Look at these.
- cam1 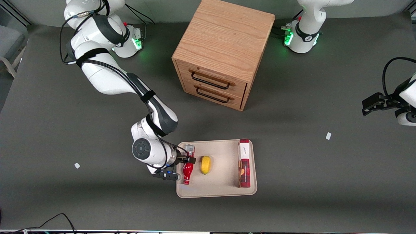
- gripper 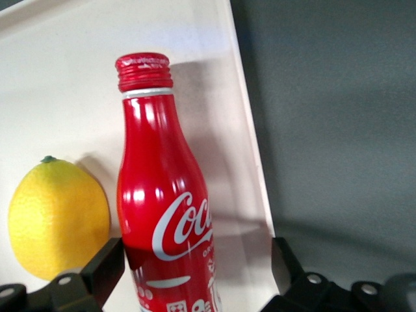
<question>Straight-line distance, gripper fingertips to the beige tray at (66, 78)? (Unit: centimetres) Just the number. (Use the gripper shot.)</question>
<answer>14.7</answer>
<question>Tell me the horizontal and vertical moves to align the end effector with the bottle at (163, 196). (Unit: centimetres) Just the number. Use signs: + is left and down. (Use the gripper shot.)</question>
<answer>1.3, -3.9</answer>
